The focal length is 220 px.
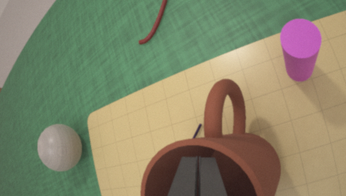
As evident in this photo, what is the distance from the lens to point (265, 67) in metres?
0.182

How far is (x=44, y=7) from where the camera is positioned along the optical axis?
7.225 ft

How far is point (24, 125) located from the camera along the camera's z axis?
440 millimetres

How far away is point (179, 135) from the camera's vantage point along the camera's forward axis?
220 mm

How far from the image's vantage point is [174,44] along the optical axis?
0.237 metres

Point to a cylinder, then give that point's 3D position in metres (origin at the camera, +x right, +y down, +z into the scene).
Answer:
(300, 48), at (0.071, -0.029, 0.106)

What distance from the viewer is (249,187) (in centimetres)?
17.3

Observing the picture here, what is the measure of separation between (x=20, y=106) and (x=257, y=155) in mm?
557

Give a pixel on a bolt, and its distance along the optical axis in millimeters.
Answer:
[197, 130], 206 millimeters

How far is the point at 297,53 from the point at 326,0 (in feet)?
0.362

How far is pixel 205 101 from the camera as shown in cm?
20.9

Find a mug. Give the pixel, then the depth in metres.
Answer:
[229, 169], 0.185 metres

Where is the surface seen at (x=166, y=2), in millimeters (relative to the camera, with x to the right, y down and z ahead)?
(-9, -114, 248)

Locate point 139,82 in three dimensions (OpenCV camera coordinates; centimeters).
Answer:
(-3.9, -1.8, 25.5)

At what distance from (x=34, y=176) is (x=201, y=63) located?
43.0 centimetres

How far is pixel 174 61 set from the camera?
23.3cm
